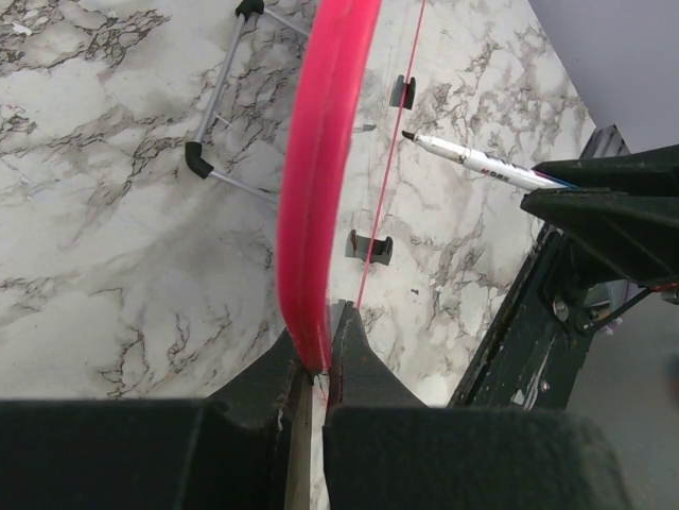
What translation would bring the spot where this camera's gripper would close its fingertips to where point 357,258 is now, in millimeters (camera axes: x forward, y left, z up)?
(225, -19, 18)

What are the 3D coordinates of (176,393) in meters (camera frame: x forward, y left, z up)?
(0.271, 0.096, -0.082)

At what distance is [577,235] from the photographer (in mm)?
236

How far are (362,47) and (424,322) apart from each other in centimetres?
36.2

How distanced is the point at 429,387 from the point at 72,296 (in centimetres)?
27.9

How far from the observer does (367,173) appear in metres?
0.401

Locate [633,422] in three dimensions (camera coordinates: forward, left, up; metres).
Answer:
(0.591, -0.389, -0.220)

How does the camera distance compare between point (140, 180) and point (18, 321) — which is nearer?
point (18, 321)

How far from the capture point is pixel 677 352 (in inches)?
28.52

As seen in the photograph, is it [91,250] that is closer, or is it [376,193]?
[91,250]

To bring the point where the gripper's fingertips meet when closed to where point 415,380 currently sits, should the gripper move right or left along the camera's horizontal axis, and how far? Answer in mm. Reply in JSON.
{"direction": "right", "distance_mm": 69}

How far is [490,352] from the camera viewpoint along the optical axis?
1.488 feet

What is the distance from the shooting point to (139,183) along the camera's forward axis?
0.933 feet

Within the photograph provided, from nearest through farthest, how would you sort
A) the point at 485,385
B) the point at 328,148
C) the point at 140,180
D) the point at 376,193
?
the point at 328,148
the point at 140,180
the point at 376,193
the point at 485,385

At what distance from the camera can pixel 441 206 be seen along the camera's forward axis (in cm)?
45.4

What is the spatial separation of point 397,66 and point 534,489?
47.0 centimetres

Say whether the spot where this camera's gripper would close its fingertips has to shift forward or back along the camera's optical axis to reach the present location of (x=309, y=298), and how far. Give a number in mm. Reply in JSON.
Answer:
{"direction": "back", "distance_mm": 74}

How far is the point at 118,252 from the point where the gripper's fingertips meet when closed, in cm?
17.4

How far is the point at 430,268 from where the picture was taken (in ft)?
1.396

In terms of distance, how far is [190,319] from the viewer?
0.937ft

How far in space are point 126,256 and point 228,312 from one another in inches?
2.78

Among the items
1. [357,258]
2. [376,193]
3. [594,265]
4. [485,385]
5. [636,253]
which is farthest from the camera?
[594,265]

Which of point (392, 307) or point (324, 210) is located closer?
point (324, 210)

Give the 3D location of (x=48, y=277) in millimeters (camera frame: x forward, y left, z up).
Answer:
(246, 156, -12)

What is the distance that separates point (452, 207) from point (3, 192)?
0.367 metres

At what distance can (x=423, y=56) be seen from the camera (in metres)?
0.489
